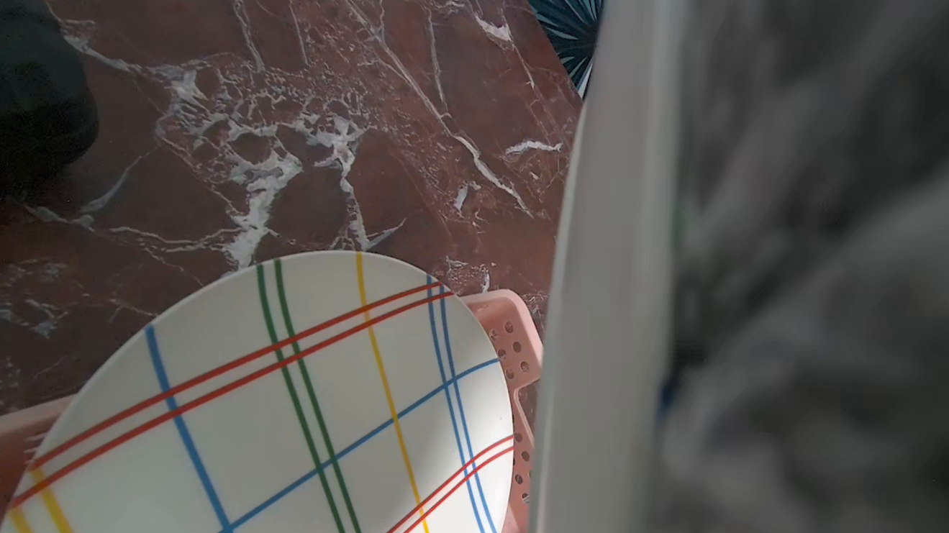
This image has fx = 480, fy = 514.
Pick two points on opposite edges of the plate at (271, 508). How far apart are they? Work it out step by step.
Real size ≈ 24.8 cm
Edge pixels: (9, 508), (505, 508)
Size in the image = 505 - 9 = 496 px
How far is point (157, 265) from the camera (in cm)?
26.8
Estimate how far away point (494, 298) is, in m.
0.33
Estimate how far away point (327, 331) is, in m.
0.23
